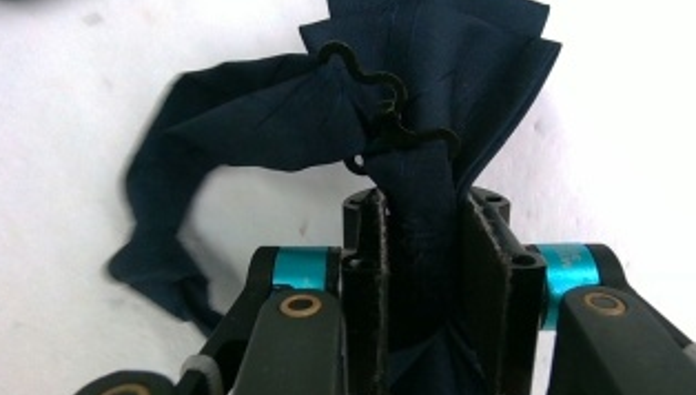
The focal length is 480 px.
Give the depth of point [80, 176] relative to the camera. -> 138 mm
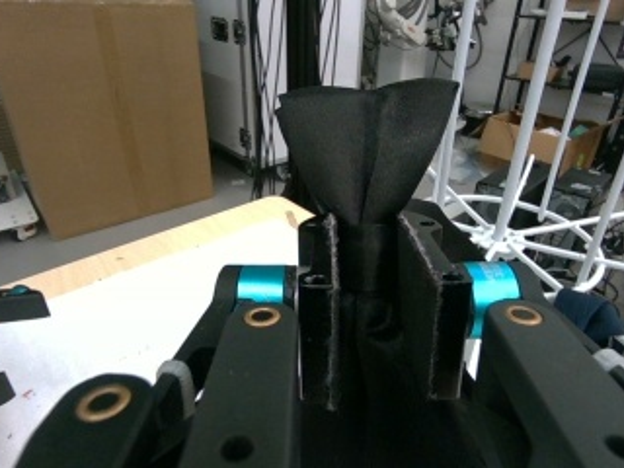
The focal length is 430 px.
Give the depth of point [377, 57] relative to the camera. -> 2874 mm
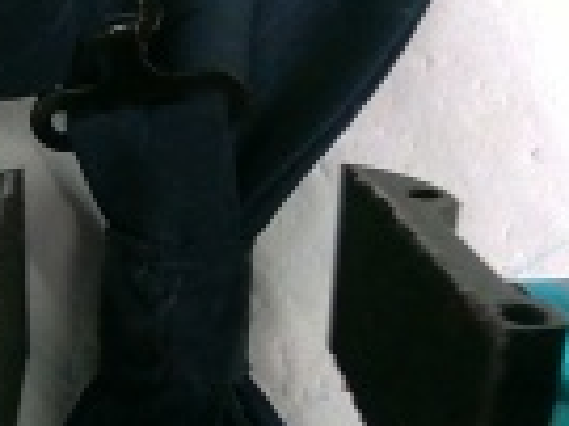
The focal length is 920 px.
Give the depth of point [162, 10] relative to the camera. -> 98 mm
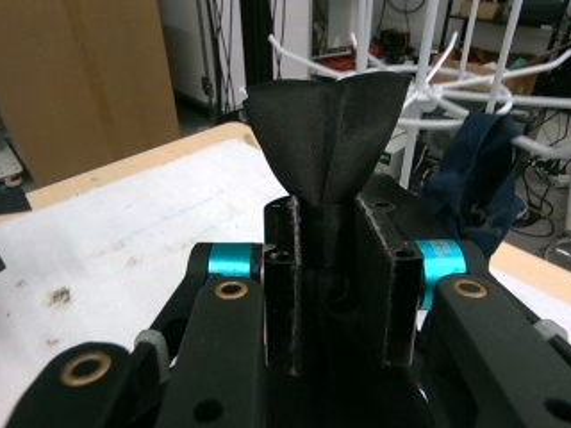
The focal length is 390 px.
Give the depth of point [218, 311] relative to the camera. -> 62 mm
